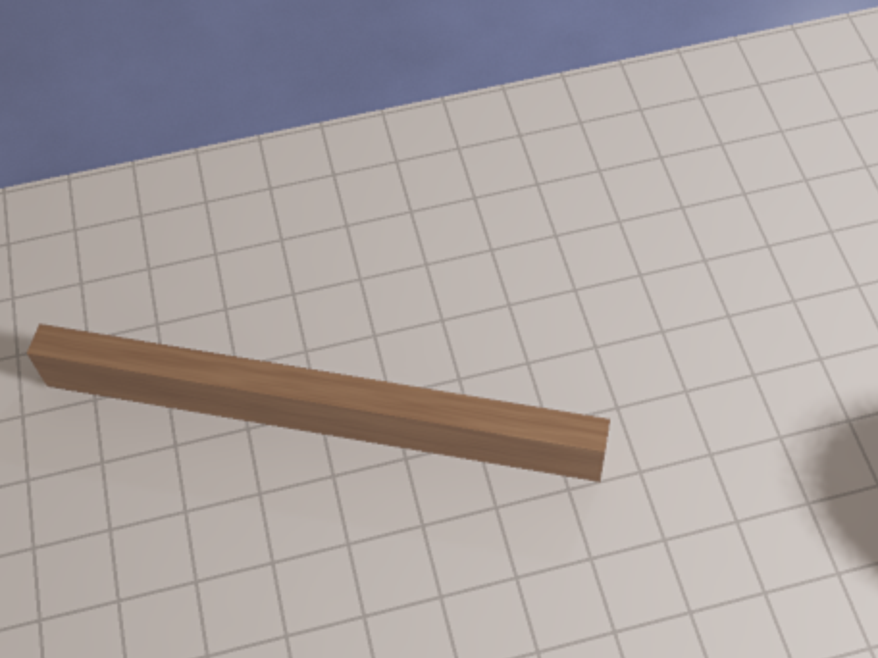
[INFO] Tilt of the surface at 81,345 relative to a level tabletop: 0 degrees
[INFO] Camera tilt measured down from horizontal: 59 degrees
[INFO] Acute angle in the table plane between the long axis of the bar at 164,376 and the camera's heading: 74 degrees
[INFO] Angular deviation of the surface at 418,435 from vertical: 0 degrees
